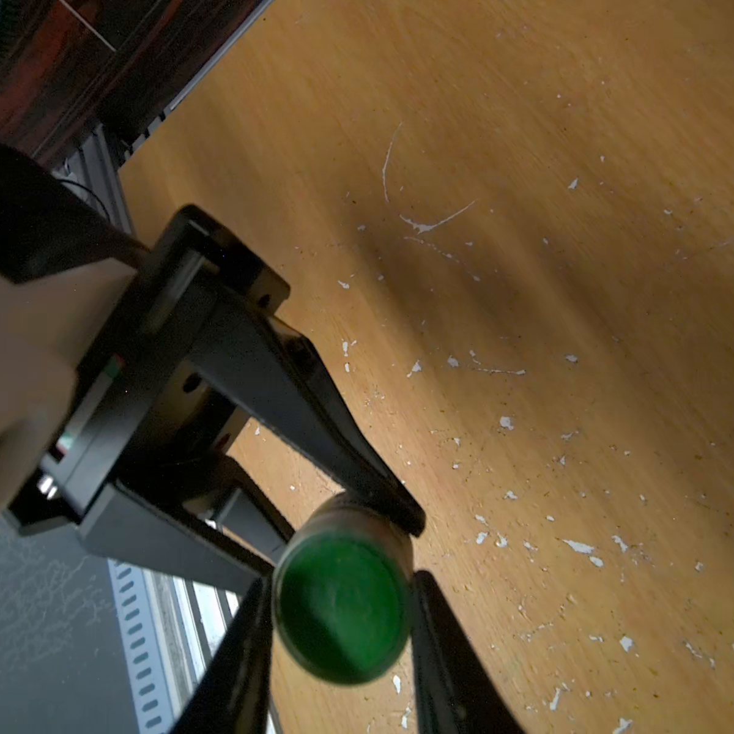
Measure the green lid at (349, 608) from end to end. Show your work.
Physical size ≈ 2.8 cm
Endpoints: (276, 608), (407, 608)
Apparent size = 407 - 276 = 131 px
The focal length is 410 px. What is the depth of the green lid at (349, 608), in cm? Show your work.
Depth = focal length × physical size / apparent size = 410 × 2.8 / 131 = 8.8 cm
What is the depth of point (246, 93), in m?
0.42
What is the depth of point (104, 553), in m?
0.12
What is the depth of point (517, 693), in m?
0.23
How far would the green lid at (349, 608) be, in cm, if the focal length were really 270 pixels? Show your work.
Depth = focal length × physical size / apparent size = 270 × 2.8 / 131 = 5.8 cm
